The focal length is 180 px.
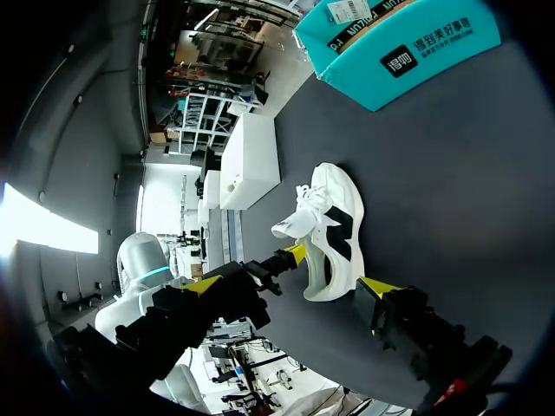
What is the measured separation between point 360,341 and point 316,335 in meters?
0.16

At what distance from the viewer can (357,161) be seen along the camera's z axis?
1.183ft

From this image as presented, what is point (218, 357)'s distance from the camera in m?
1.53

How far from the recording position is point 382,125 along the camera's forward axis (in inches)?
11.81

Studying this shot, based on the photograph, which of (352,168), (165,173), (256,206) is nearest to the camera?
(352,168)

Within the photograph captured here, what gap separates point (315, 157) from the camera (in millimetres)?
479

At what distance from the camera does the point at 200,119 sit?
3.06 meters

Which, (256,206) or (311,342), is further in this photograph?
(256,206)

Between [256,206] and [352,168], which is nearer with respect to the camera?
[352,168]

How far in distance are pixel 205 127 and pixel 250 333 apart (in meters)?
4.28

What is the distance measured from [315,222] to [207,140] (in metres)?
5.03

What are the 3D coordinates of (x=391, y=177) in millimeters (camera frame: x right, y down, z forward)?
(185, -66, 293)

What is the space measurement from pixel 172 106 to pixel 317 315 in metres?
3.69

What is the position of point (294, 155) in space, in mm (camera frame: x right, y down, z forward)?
(12, -186, 567)

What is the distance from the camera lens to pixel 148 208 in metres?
3.73

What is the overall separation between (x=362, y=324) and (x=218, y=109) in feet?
13.81

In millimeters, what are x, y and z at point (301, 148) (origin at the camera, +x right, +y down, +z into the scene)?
(33, -200, 536)

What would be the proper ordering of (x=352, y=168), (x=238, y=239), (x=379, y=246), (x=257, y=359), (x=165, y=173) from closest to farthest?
(x=379, y=246) < (x=352, y=168) < (x=238, y=239) < (x=257, y=359) < (x=165, y=173)

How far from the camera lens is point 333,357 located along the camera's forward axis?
0.38 metres

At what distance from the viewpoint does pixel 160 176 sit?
4011mm

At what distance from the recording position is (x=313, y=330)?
0.46 m

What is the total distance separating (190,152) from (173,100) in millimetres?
2117

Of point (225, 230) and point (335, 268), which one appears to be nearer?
point (335, 268)
